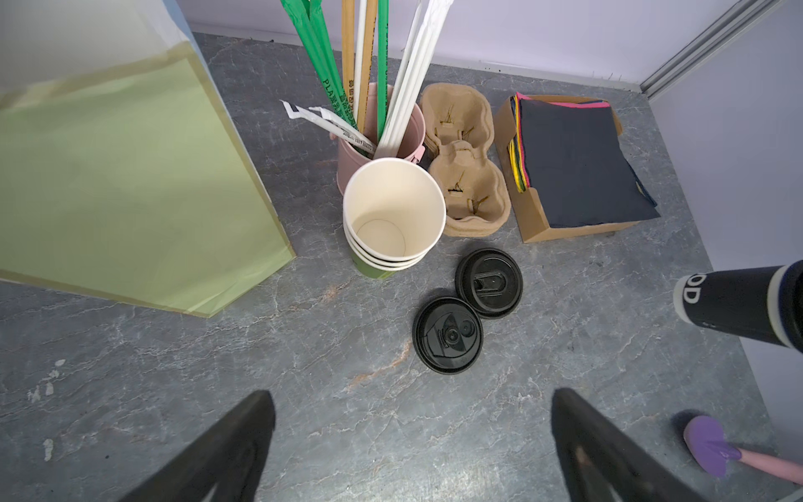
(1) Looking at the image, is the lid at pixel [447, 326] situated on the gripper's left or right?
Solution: right
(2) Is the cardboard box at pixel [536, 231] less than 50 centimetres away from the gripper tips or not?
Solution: yes
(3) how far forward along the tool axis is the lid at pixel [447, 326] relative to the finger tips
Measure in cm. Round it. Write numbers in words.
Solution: twenty centimetres
